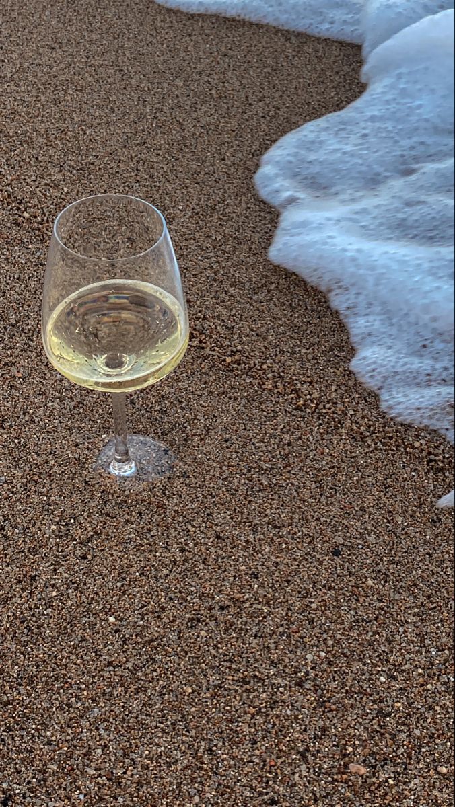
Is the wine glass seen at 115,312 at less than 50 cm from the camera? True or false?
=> False
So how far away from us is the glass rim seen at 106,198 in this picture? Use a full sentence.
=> The camera sees the glass rim seen at 106,198 at a depth of 87.7 cm.
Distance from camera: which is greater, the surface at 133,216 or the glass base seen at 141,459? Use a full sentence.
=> Of the surface at 133,216 and the glass base seen at 141,459, the one with the larger depth is the glass base seen at 141,459.
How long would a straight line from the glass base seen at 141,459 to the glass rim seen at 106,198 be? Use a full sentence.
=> The distance separating the glass base seen at 141,459 and the glass rim seen at 106,198 is roughly 22.4 cm.
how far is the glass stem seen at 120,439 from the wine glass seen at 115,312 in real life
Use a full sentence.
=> Between the wine glass seen at 115,312 and the glass stem seen at 120,439, the distance is 12.7 cm.
